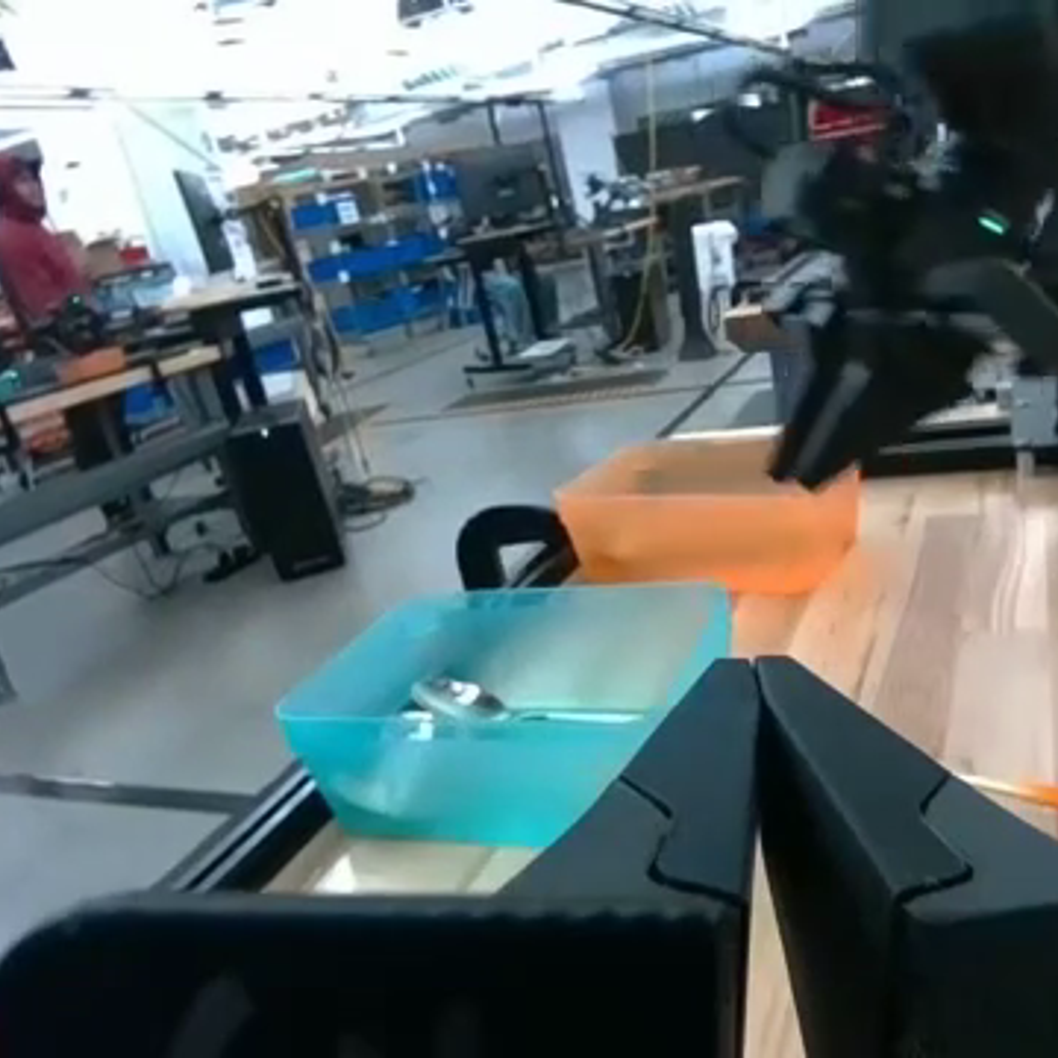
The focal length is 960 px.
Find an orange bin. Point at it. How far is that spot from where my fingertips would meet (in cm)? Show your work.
Where the fingertips would meet: pixel (761, 704), depth ≈ 11.0 cm
Orange bin: pixel (677, 512), depth ≈ 59.1 cm
Ahead = object depth - fingertip depth = 59.1 - 11.0 = 48.1 cm
Right of the fingertips ≈ -0.8 cm
Down from the fingertips ≈ -3.4 cm
Distance = √(ahead² + right² + down²) = √(48.1² + (-0.8)² + (-3.4)²) = 48.2 cm
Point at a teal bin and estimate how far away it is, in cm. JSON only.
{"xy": [603, 650], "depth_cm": 48.6}
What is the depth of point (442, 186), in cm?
529.4
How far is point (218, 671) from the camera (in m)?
2.899
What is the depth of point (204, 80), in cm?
475.8
